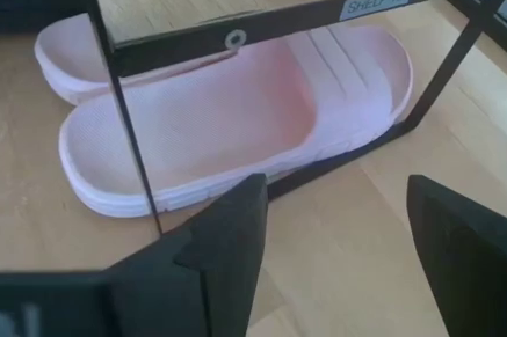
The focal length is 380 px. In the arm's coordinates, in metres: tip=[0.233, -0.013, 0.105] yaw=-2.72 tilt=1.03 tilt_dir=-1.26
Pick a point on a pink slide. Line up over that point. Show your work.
Pink slide: at (270, 110)
Going straight down, the gripper lands at: (288, 299)
Offset right in the picture ≈ -0.018 m
Offset up in the picture ≈ 0.116 m
Picture right, in the arm's axes = (cos(yaw), sin(yaw)) = (cos(-2.72), sin(-2.72)) = (-0.912, -0.409)
Picture up, in the arm's axes = (-sin(yaw), cos(yaw)) = (0.409, -0.912)
Move = offset right · picture right + offset up · picture up = -0.018 · (-0.912, -0.409) + 0.116 · (0.409, -0.912) = (0.064, -0.098) m
New position = tip + move = (0.233, -0.013) + (0.064, -0.098) = (0.297, -0.111) m
Distance to move = √(0.064² + (-0.098)²) = 0.117 m
Lined up before moving (within 0.02 m)? 0.117 ≥ 0.02, so no
